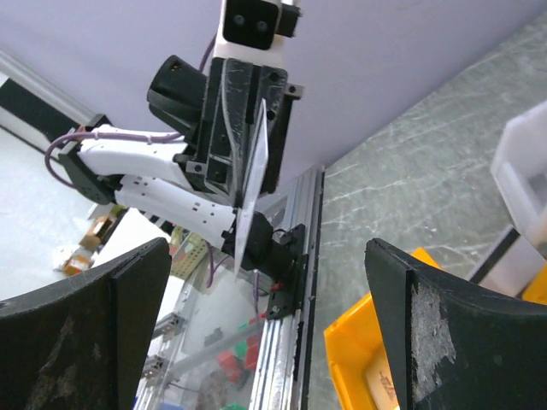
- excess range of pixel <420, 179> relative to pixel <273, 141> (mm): 233
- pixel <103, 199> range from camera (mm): 541
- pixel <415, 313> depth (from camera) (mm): 97
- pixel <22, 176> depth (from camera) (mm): 2932
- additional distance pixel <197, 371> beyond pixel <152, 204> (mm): 164
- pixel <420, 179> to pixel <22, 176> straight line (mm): 3475
